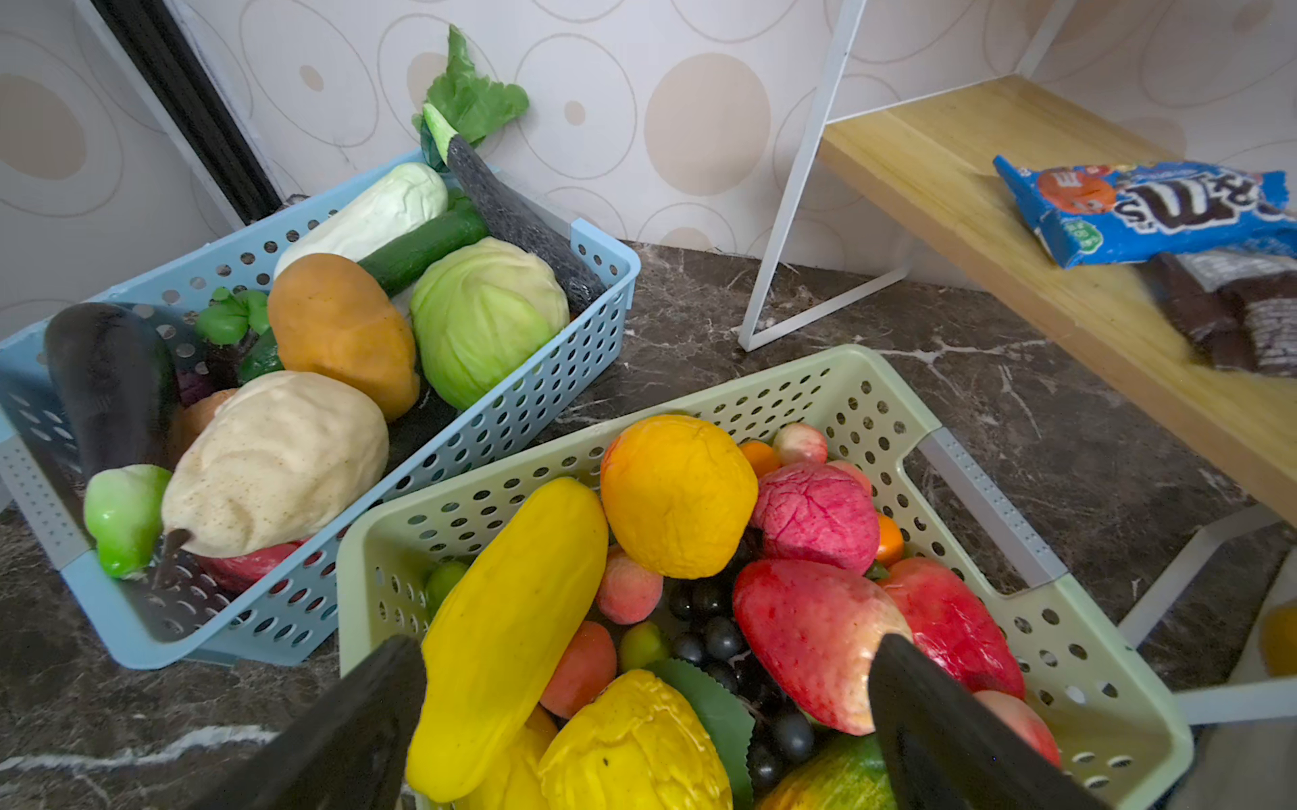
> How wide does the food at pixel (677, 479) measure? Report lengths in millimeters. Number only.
69
